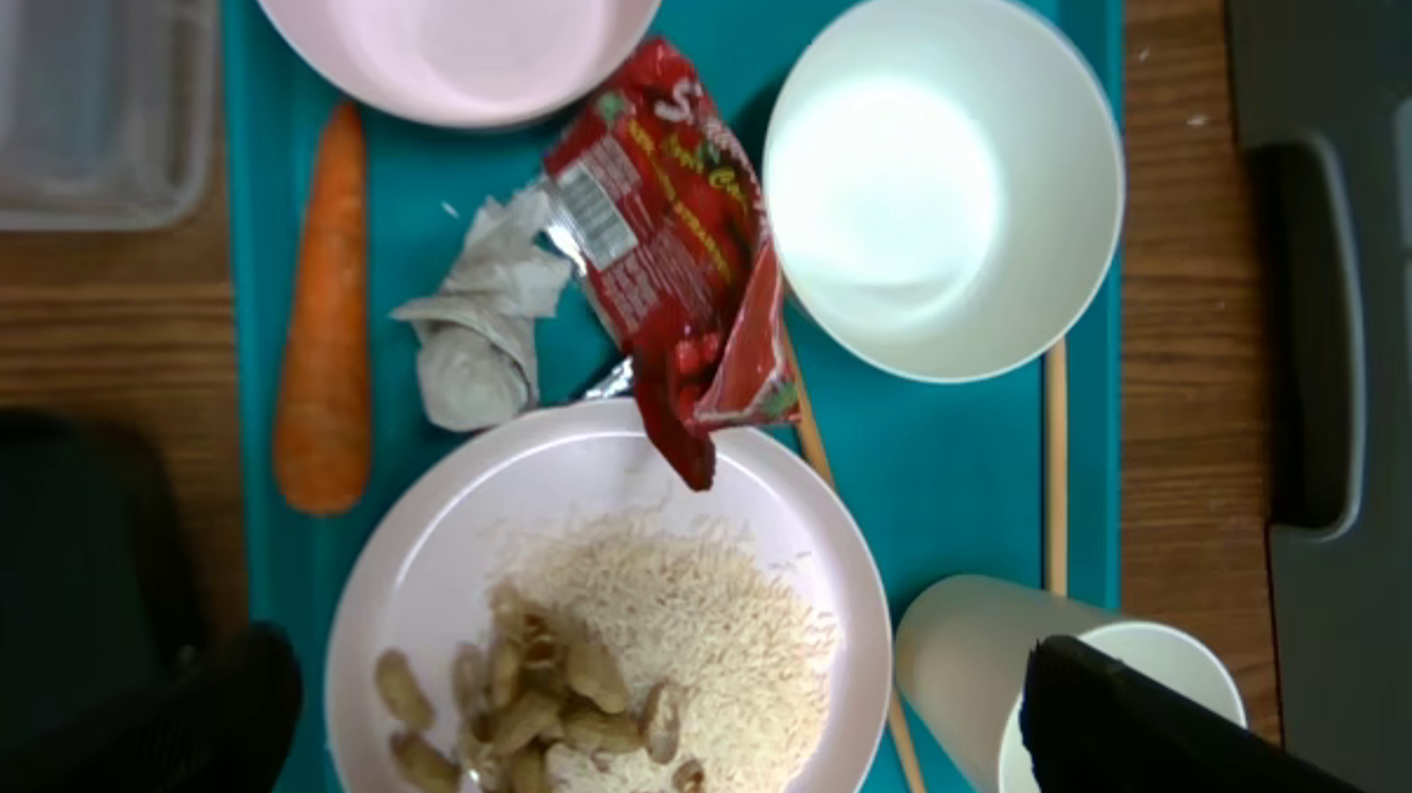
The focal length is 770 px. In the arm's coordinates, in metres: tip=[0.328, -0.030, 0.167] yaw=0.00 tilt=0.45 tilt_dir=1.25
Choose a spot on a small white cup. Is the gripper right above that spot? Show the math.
Small white cup: pixel (976, 622)
Spot straight below the gripper: (586, 480)
Offset right in the image: about 0.125 m
Offset up in the image: about -0.044 m
Image right, in the arm's axes = (cos(yaw), sin(yaw)) = (cos(0.00), sin(0.00)) = (1.000, 0.000)
Image up, in the arm's axes = (-sin(yaw), cos(yaw)) = (0.000, 1.000)
Move = offset right * image right + offset up * image up = 0.125 * (1.000, 0.000) + (-0.044) * (0.000, 1.000) = (0.125, -0.044) m
Goal = tip + move = (0.328, -0.030) + (0.125, -0.044) = (0.453, -0.074) m
Length of the move = sqrt(0.125^2 + (-0.044)^2) = 0.133 m
Lined up (within 0.02 m)? 0.133 >= 0.02, so no
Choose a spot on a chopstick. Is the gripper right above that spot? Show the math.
Chopstick: pixel (908, 763)
Spot straight below the gripper: (586, 480)
Offset right in the image: about 0.123 m
Offset up in the image: about -0.110 m
Image right, in the arm's axes = (cos(yaw), sin(yaw)) = (cos(0.00), sin(0.00)) = (1.000, 0.000)
Image up, in the arm's axes = (-sin(yaw), cos(yaw)) = (0.000, 1.000)
Move = offset right * image right + offset up * image up = 0.123 * (1.000, 0.000) + (-0.110) * (0.000, 1.000) = (0.123, -0.110) m
Goal = tip + move = (0.328, -0.030) + (0.123, -0.110) = (0.451, -0.140) m
Length of the move = sqrt(0.123^2 + (-0.110)^2) = 0.165 m
Lined up (within 0.02 m)? 0.165 >= 0.02, so no
